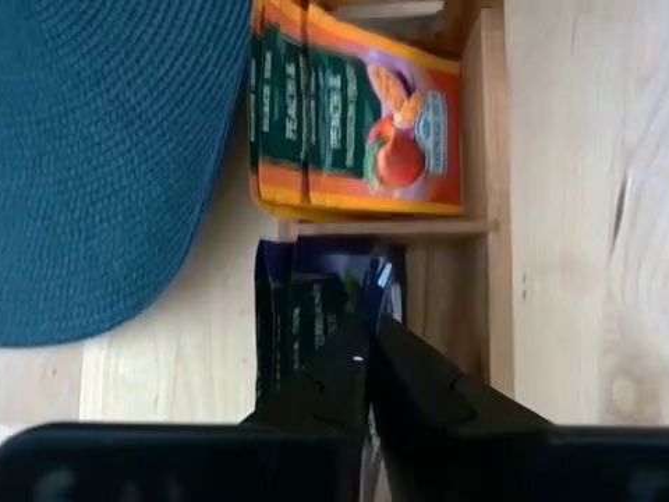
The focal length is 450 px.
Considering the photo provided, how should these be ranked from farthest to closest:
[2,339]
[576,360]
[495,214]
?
[2,339], [576,360], [495,214]

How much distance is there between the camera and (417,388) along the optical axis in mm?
70

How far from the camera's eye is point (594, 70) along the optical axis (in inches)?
7.77

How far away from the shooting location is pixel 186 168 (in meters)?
0.210

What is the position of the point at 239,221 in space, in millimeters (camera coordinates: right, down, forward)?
(-45, -14, 214)

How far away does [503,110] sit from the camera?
154 mm

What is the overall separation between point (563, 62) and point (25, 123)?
0.256m

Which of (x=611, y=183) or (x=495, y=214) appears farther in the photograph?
(x=611, y=183)

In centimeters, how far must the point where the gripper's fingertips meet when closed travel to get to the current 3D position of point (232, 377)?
12.2

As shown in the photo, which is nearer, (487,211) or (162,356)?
(487,211)

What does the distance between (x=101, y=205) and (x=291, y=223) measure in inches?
4.50

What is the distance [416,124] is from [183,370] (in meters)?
0.153

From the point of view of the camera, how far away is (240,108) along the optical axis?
0.214 meters

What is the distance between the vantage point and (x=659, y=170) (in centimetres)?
19.4

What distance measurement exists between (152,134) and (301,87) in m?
0.100

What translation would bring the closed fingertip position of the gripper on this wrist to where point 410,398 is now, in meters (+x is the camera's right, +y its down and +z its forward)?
(0.003, 0.003, -0.040)

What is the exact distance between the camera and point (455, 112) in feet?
0.615

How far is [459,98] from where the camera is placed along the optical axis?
0.189 meters

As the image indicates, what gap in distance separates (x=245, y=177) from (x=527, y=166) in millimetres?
128

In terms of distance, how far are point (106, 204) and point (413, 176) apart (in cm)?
14.6

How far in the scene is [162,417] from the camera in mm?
213

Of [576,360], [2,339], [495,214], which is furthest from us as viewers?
[2,339]

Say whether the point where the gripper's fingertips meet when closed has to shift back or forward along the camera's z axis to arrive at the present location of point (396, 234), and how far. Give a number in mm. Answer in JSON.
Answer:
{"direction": "forward", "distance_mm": 51}

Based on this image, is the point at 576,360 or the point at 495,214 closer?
the point at 495,214

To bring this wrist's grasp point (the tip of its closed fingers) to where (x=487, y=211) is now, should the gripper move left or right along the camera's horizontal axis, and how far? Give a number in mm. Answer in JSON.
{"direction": "right", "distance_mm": 44}

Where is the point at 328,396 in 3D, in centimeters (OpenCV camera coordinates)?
(-0.1, 2.1, 6.5)

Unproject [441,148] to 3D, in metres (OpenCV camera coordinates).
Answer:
(0.043, -0.041, 0.182)
